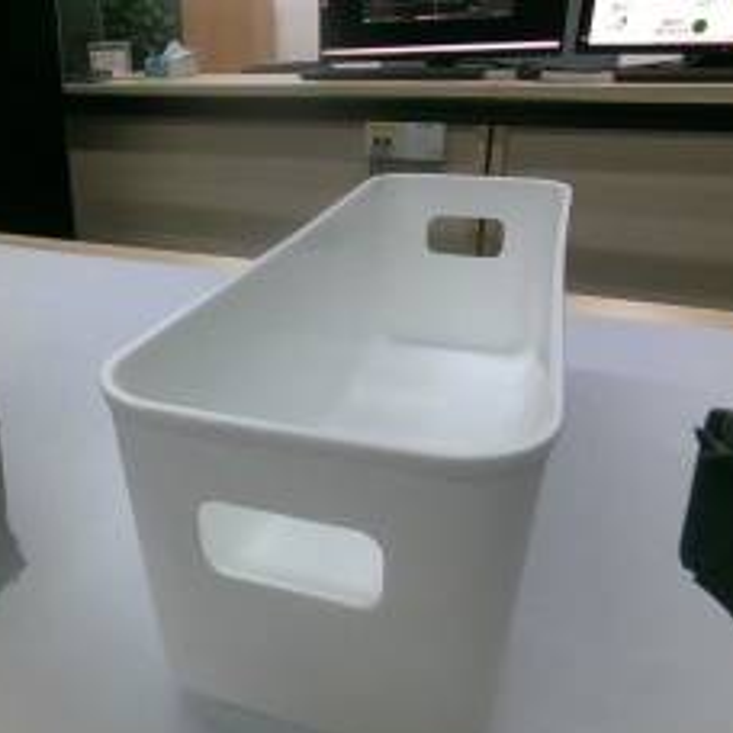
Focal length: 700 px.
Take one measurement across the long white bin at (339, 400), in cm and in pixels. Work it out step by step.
True span ~ 8.7 cm
Edge pixels: (124, 458), (542, 471)
Span in pixels = sqrt((542 - 124)**2 + (471 - 458)**2) = 418 px
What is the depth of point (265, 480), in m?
0.14
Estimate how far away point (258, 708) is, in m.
0.19
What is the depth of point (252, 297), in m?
0.23
